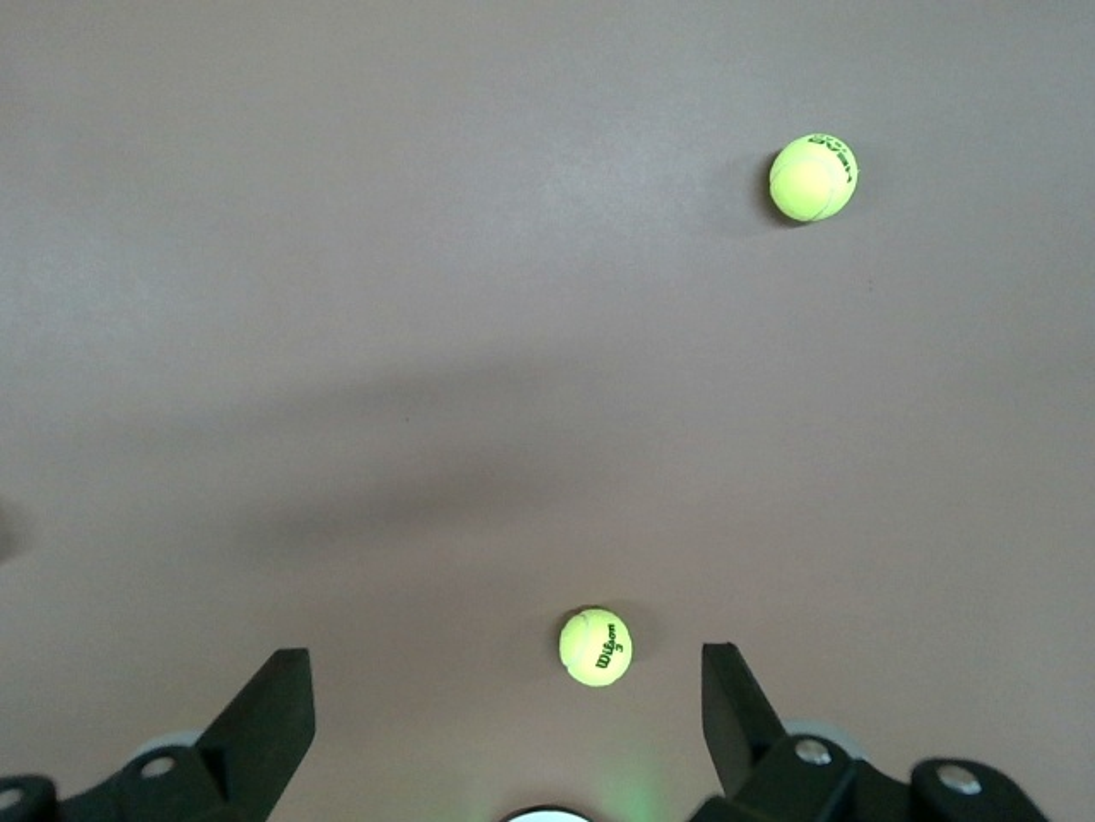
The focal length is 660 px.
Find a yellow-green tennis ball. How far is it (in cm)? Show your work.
Location: (815, 172)
Edges: (795, 141), (831, 214)
Span in pixels = √((831 − 795)² + (214 − 141)²) = 81 px
True span ≈ 6.5 cm
Depth = focal length × true span / span in pixels = 660 × 6.5 / 81 = 53.0 cm
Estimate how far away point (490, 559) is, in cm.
63.4
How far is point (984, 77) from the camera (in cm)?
54.8
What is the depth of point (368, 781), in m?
0.686
